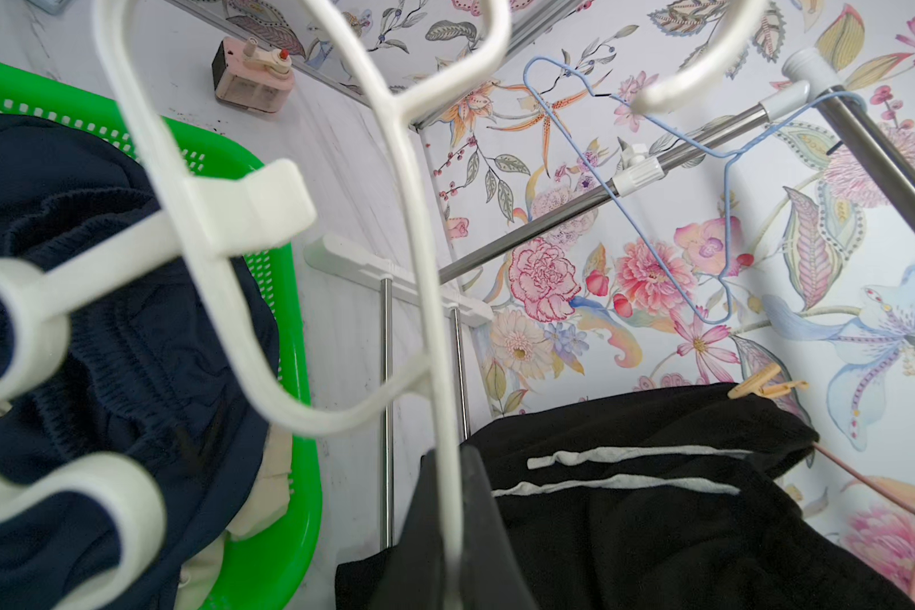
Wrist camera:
Is the green plastic basket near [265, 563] to your left, gripper-wise? Answer in JSON.

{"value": true}

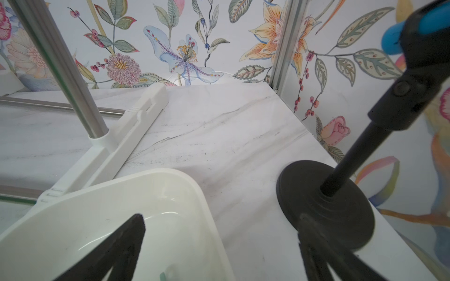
Is the white tray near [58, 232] to your left, gripper-wise? Answer in JSON.

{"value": true}

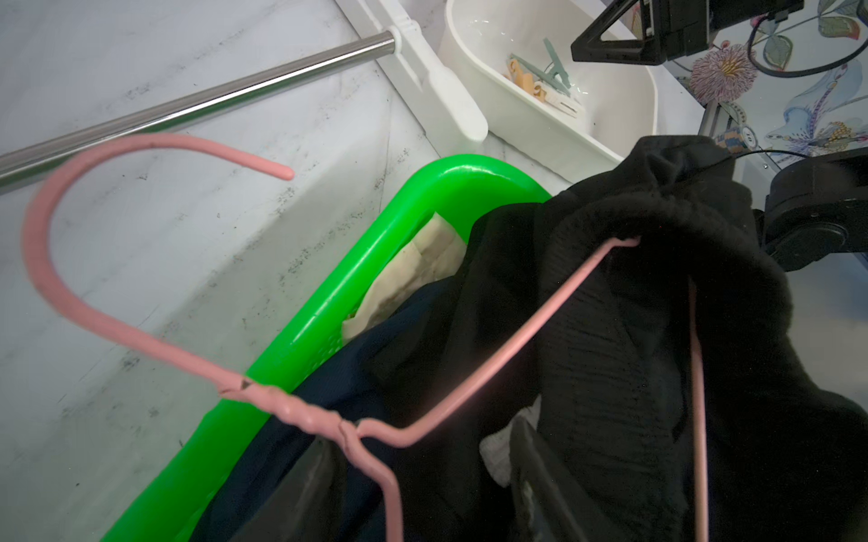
Is the green perforated plastic basket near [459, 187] to your left, gripper-wise? Answer in JSON.

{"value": false}

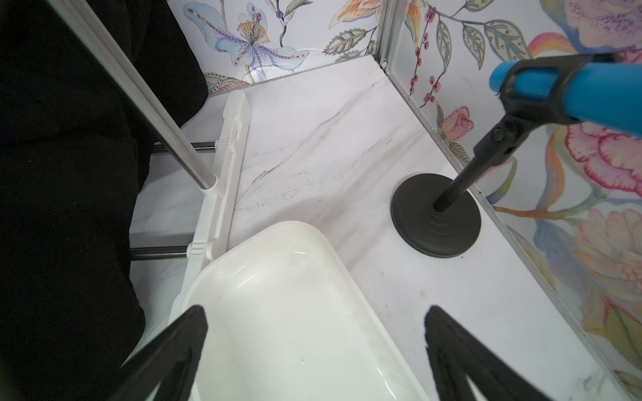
Is the white tray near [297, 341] to your left, gripper-wise? Answer in JSON.

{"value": true}

